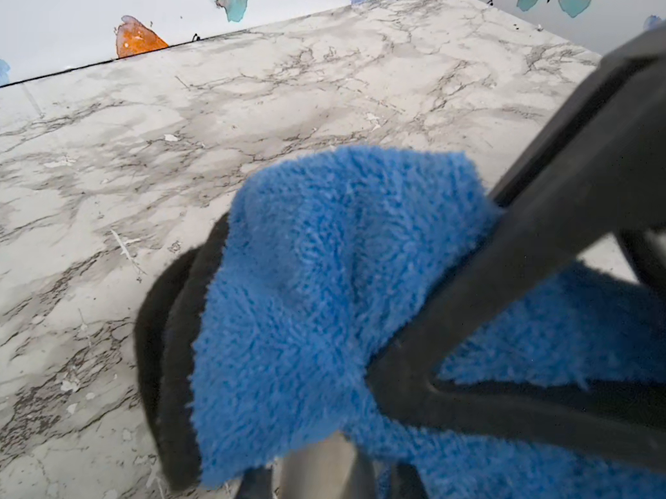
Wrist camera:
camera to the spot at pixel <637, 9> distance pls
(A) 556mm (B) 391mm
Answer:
(A)
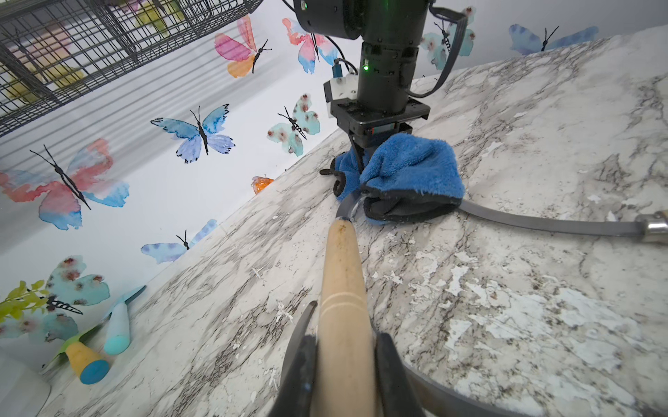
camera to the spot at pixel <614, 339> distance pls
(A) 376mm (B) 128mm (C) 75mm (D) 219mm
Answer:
(B)
